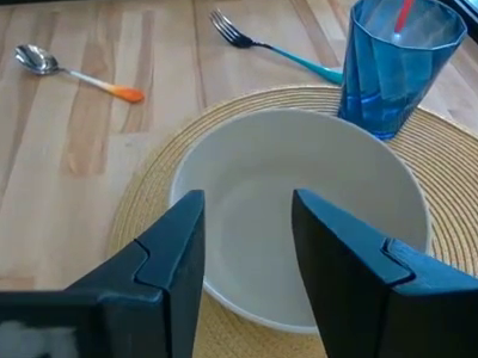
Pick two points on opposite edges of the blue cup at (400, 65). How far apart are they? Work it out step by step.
True size ~ 7.6 cm
Opposite edges: (350, 33), (429, 85)
Size in the image = sqrt((429 - 350)**2 + (85 - 33)**2) = 95 px
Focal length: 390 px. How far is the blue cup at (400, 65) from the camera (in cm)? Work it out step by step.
Depth = focal length * true size / size in the image = 390 * 7.6 / 95 = 31.2 cm
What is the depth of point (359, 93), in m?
0.34
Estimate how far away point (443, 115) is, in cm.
40.0
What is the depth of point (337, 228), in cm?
8.0
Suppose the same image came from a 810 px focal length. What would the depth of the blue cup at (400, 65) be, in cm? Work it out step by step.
Depth = focal length * true size / size in the image = 810 * 7.6 / 95 = 64.8 cm
